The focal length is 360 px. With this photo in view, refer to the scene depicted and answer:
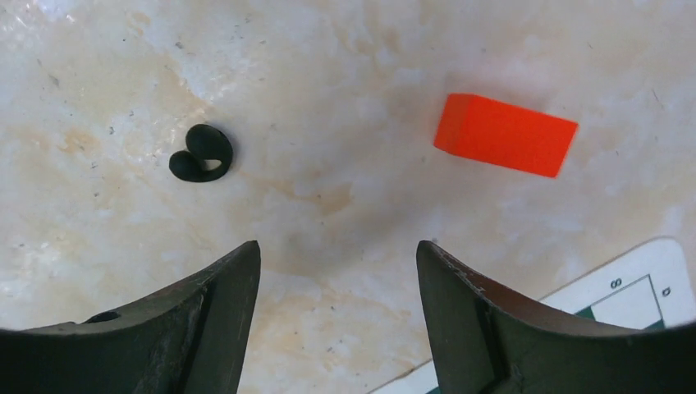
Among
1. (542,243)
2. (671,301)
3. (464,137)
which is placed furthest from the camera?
(671,301)

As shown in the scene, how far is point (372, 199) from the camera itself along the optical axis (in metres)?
0.173

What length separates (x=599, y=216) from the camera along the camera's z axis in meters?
0.189

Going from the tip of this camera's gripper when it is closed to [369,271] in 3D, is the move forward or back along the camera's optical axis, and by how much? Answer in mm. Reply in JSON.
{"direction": "forward", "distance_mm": 36}

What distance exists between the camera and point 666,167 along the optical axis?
0.184 metres

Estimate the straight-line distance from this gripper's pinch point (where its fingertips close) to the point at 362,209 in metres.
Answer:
0.031

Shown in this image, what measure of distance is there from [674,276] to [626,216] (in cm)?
5.7

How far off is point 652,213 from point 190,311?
0.232 metres

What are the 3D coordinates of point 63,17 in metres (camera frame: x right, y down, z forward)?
(-0.110, -0.071, 0.136)

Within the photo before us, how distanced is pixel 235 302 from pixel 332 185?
0.075m

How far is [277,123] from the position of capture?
0.157 metres

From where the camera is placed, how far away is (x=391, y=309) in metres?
0.194

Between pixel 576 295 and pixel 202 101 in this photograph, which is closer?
pixel 202 101

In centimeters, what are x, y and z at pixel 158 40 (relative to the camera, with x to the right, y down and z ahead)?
(-7.6, -6.4, 14.2)

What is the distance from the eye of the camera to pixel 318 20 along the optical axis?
146 mm

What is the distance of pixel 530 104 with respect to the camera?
166 millimetres

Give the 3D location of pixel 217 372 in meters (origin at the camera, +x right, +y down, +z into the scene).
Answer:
(-0.036, 0.047, 0.096)

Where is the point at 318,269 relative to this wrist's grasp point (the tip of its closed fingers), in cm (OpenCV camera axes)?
(-1.1, 1.5, 3.2)

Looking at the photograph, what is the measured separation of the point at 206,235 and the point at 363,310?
0.090 meters

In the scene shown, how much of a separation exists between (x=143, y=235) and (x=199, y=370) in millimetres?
106

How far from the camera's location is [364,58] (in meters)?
0.152

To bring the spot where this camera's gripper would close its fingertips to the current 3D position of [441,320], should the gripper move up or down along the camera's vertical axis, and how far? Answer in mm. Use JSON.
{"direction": "down", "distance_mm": 17}

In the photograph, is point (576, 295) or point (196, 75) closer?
point (196, 75)

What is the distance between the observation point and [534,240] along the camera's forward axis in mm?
189

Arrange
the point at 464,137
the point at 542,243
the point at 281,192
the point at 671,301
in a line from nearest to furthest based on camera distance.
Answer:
the point at 464,137 → the point at 281,192 → the point at 542,243 → the point at 671,301

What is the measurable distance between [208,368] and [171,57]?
0.121 metres

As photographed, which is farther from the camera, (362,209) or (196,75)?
(362,209)
